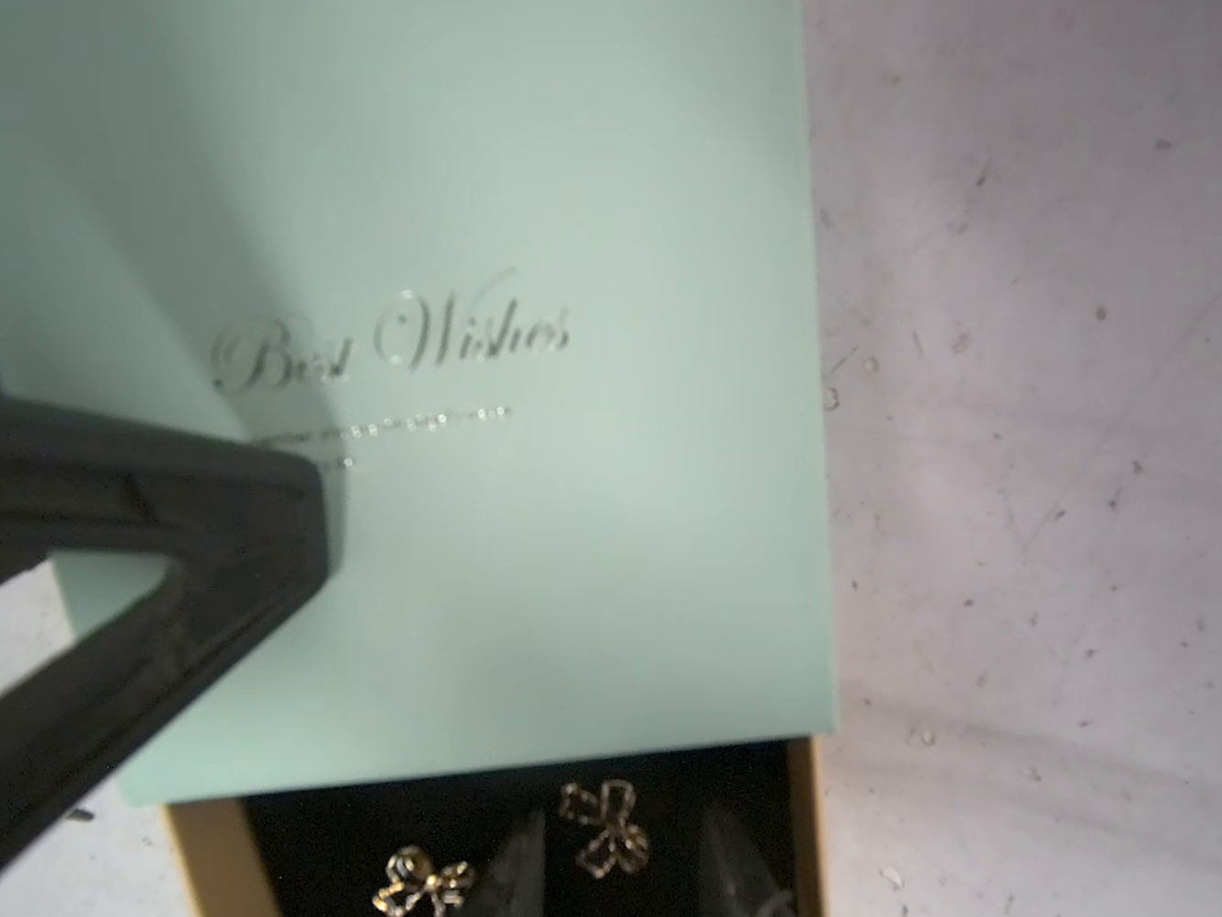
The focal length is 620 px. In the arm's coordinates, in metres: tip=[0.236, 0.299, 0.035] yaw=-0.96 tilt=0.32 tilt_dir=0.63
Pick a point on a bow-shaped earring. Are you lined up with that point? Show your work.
Bow-shaped earring: pixel (619, 847)
Where the gripper would land: (632, 773)
Error right in the picture ≈ -0.003 m
Error up in the picture ≈ -0.008 m
Picture right, in the arm's axes = (cos(yaw), sin(yaw)) = (cos(-0.96), sin(-0.96)) = (0.574, -0.819)
Picture up, in the arm's axes = (-sin(yaw), cos(yaw)) = (0.819, 0.574)
Move = error right × picture right + error up × picture up = -0.003 × (0.574, -0.819) + (-0.008) × (0.819, 0.574) = (-0.008, -0.002) m
Target = tip + move = (0.236, 0.299) + (-0.008, -0.002) = (0.228, 0.297) m
Distance to move = √((-0.008)² + (-0.002)²) = 0.008 m
Lined up (within 0.02 m)? 0.008 < 0.02, so yes
